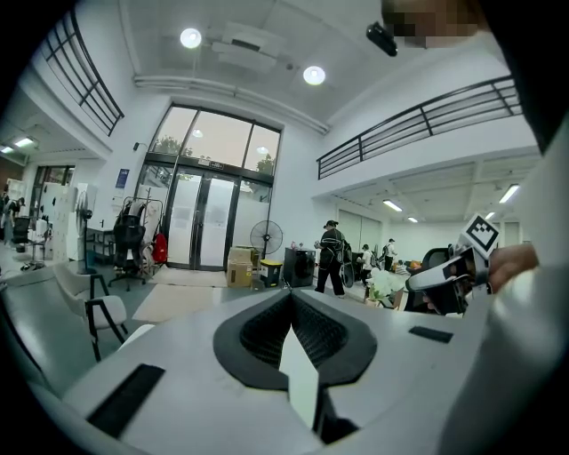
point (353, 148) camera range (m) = 2.83
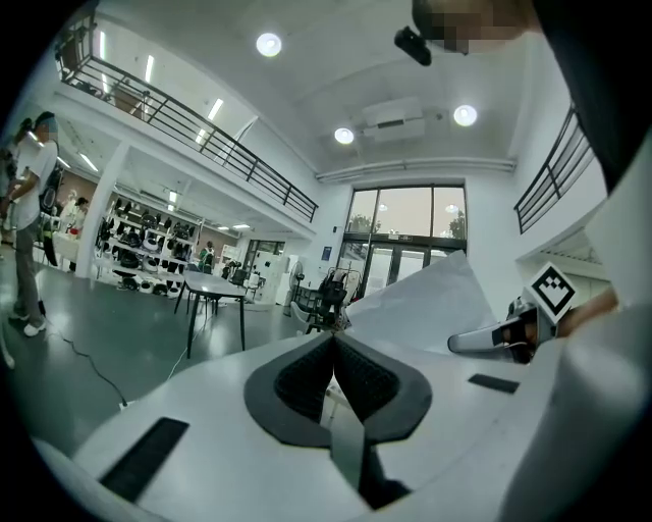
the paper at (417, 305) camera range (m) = 0.20
